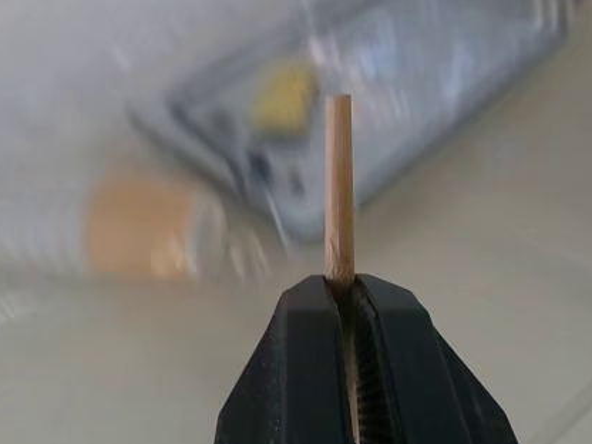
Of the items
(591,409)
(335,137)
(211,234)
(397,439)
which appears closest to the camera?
(397,439)

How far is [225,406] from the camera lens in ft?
0.22

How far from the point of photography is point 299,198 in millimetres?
337

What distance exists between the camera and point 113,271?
341 millimetres

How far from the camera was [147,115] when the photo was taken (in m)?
0.41

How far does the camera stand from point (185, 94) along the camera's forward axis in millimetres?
415

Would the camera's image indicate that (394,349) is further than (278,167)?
No

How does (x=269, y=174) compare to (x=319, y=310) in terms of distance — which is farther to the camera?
(x=269, y=174)

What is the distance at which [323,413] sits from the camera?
6.2 cm

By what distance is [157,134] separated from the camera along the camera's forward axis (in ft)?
1.28

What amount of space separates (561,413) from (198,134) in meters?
0.27

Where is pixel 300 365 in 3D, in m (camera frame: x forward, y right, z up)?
(0.068, 0.001, -0.018)

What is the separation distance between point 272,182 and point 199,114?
0.09 meters

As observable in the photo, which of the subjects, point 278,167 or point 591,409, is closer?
point 591,409

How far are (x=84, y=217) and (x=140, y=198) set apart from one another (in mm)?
36

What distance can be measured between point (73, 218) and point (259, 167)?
11.7 centimetres

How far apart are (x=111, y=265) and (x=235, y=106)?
140 millimetres

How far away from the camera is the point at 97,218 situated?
1.084ft

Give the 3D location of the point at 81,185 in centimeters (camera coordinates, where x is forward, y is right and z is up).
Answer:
(34.0, -13.0, 2.2)

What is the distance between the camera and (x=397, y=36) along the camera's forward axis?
1.395 feet

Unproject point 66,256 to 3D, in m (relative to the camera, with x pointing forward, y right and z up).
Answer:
(0.337, -0.139, -0.021)

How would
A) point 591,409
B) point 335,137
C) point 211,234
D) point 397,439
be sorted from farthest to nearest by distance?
point 211,234, point 591,409, point 335,137, point 397,439

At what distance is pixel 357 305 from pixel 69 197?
0.29 m
